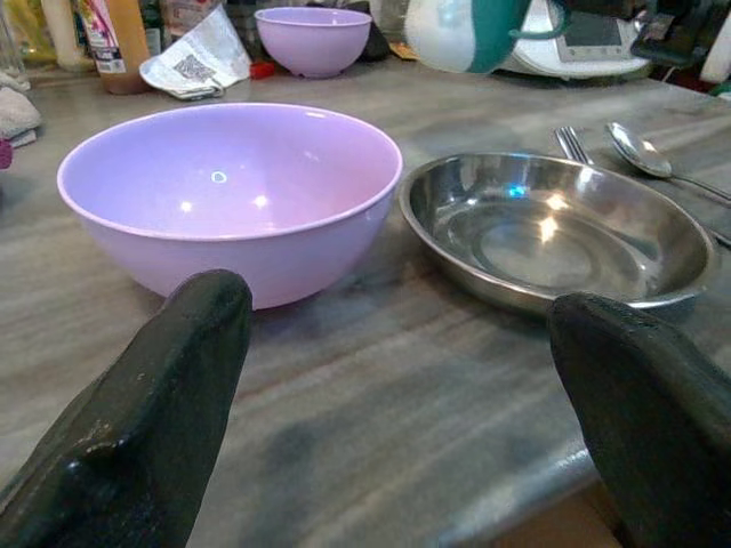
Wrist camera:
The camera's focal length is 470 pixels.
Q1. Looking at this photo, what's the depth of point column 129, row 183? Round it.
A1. 22 cm

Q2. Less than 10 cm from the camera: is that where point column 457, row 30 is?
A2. nope

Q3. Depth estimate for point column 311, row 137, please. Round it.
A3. 25 cm

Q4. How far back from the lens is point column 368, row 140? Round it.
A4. 23 cm

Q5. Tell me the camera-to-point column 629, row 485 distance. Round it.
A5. 7 cm

